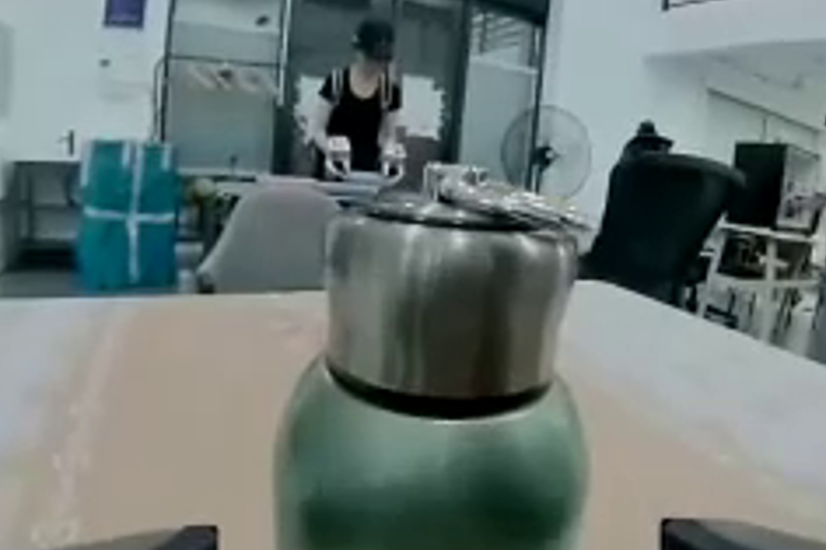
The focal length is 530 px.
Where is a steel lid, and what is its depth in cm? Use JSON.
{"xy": [453, 306], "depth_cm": 9.0}
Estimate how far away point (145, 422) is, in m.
0.256
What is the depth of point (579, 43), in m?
5.017
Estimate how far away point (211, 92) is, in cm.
371.0
